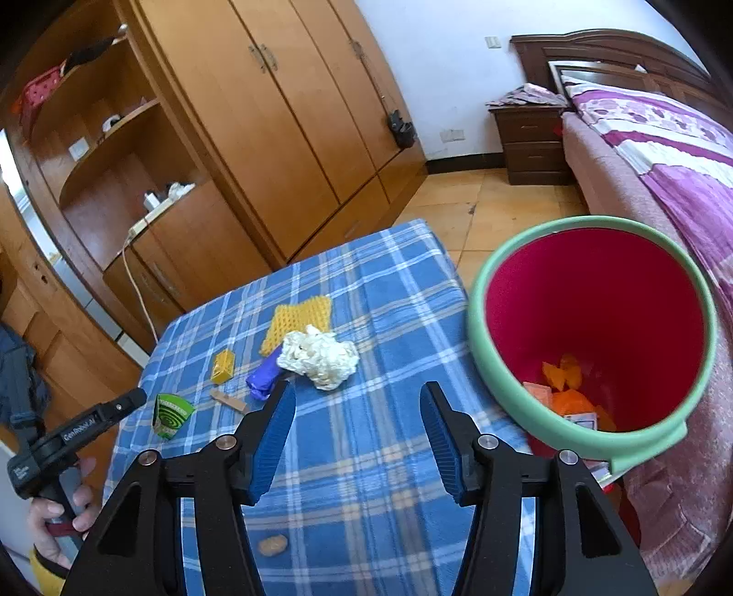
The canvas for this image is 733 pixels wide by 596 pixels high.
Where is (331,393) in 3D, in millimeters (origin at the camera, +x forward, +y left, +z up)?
(249, 26, -72)

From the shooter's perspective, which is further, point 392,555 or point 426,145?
point 426,145

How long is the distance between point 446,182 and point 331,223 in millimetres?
1149

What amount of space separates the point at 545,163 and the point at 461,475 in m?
1.84

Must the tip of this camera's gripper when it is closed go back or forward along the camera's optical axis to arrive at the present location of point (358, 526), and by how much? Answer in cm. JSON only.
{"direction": "forward", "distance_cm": 2.6}

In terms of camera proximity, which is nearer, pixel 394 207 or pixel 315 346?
pixel 315 346

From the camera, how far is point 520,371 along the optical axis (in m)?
0.35

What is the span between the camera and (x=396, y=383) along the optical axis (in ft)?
0.76

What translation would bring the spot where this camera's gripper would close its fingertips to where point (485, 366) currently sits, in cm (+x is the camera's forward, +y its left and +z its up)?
(5.5, -8.7, -0.1)

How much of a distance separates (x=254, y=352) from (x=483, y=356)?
0.884 ft

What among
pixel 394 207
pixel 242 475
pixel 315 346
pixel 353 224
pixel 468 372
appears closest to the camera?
pixel 242 475

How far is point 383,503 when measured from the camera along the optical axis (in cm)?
16.2

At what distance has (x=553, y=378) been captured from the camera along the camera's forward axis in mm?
341

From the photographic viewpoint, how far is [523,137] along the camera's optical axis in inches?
47.28

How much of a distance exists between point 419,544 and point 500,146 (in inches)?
86.57

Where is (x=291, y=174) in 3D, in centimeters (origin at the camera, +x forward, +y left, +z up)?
(94.7, 25.8, 51.8)

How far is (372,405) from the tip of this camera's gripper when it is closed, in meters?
0.10

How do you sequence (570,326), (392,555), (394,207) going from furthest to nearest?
1. (394,207)
2. (570,326)
3. (392,555)

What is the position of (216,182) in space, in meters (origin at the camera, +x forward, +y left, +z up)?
(0.776, 0.474, 0.433)

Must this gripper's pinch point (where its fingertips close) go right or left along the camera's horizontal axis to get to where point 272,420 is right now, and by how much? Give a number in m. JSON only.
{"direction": "left", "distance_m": 0.031}

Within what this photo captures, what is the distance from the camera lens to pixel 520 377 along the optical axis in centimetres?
35.3

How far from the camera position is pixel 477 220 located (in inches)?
53.19

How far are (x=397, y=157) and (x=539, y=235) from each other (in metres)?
1.61

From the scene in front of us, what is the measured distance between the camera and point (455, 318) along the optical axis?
254 millimetres

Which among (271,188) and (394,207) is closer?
(271,188)

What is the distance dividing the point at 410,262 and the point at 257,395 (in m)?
0.23

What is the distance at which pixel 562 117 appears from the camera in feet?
3.13
